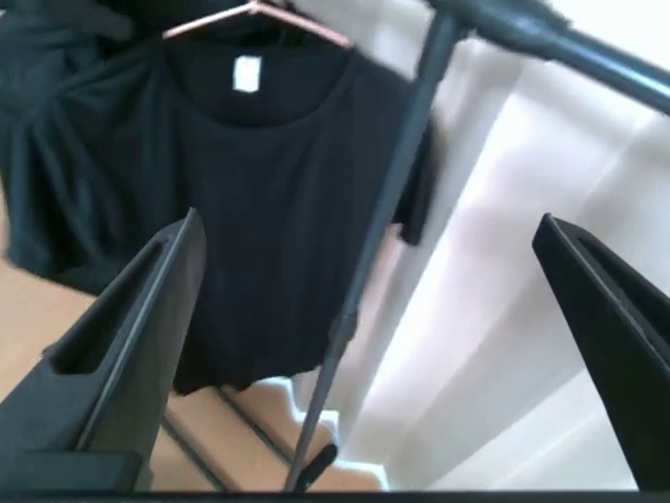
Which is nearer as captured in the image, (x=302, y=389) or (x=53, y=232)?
(x=53, y=232)

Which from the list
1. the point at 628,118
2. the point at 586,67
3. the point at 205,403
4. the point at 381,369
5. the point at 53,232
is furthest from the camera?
the point at 205,403

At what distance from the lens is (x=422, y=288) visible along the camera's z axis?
72.9 cm

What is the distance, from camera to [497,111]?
1.639 feet

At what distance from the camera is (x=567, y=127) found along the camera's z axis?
477mm

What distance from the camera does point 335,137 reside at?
25.24 inches

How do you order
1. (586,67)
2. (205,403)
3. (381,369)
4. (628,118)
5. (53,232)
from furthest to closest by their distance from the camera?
(205,403), (381,369), (53,232), (628,118), (586,67)

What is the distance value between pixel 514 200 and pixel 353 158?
0.780ft

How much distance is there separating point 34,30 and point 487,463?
0.979 m

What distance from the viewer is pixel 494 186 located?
0.562 meters

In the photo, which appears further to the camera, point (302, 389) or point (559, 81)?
point (302, 389)

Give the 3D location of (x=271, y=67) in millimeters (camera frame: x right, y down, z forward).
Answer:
(-77, -223, 547)

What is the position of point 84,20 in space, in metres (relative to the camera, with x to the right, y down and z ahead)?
(-0.272, -0.250, 0.484)

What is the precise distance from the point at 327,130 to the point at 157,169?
237 mm

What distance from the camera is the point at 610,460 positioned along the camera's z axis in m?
0.642

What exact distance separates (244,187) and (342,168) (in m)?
0.149

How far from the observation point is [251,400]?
131.3 centimetres

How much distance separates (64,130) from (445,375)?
75.9 centimetres

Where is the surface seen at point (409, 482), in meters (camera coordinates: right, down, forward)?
(0.191, 0.594, 1.148)

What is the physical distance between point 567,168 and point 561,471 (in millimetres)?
516

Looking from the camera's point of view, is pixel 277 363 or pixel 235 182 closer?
pixel 235 182

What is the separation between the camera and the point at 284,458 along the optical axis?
3.979ft

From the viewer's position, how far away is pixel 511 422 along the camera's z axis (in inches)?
29.03
